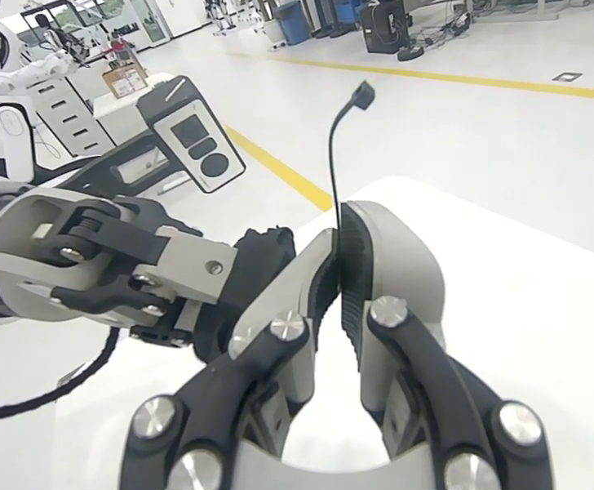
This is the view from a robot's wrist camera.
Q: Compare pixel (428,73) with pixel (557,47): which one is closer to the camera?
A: pixel (557,47)
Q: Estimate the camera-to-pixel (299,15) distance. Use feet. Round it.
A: 16
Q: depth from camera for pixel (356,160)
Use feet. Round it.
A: 7
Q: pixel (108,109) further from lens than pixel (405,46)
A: No.
